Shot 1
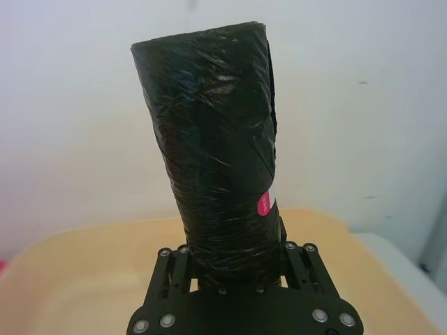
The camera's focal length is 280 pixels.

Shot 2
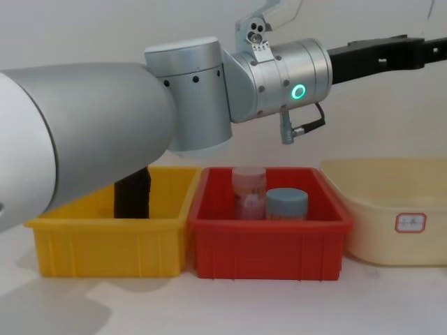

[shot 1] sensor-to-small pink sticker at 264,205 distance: 0.12 meters
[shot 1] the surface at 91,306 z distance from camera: 0.31 meters
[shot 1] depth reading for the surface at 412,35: 0.31 meters
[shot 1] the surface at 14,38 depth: 0.27 meters
